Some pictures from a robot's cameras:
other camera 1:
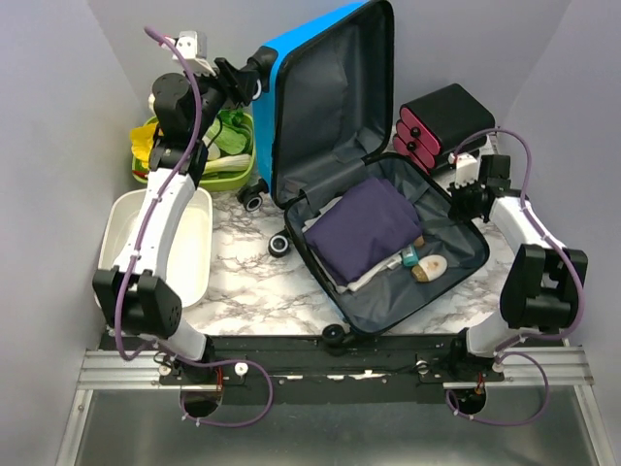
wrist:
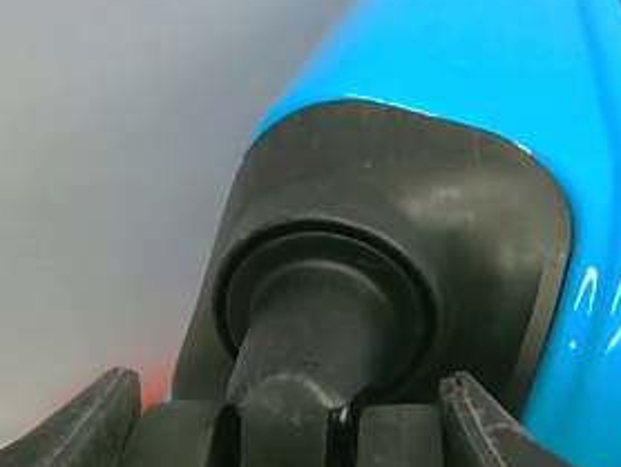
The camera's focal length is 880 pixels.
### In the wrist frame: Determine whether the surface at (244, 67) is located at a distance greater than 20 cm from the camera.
yes

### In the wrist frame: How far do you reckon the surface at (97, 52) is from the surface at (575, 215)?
30.3 cm

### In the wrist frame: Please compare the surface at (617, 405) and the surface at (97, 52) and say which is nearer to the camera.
the surface at (617, 405)

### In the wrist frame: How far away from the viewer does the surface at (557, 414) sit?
16.3 cm

